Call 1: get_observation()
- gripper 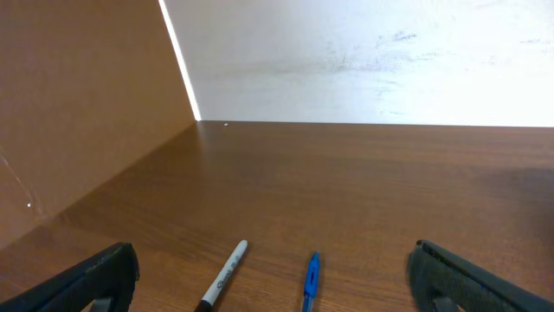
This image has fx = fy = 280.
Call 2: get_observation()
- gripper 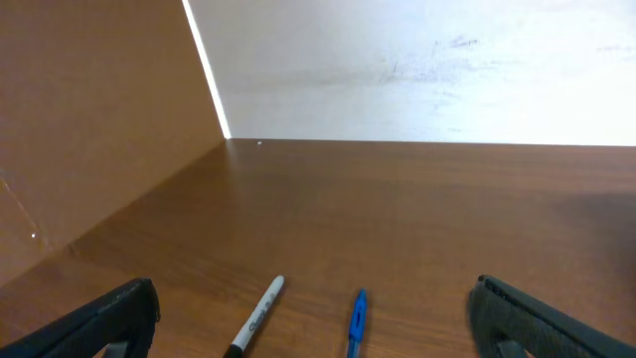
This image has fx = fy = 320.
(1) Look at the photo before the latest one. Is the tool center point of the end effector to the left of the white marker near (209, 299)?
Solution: No
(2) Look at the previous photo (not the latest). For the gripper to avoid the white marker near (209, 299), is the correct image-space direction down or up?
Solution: up
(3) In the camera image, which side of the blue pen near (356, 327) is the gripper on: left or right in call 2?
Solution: left
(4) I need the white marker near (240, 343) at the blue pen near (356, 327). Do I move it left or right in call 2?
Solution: right
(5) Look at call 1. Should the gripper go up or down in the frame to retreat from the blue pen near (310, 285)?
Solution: up
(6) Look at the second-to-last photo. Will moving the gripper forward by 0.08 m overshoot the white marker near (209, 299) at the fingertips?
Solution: No
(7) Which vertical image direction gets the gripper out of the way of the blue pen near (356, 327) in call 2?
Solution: up
